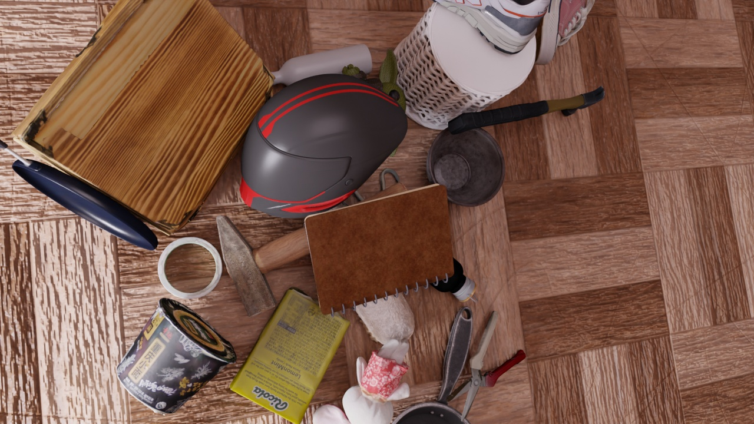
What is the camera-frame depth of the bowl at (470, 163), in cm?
95.6
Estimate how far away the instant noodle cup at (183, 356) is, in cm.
76.2
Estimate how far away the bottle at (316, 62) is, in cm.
90.6
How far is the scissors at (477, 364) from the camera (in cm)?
93.3
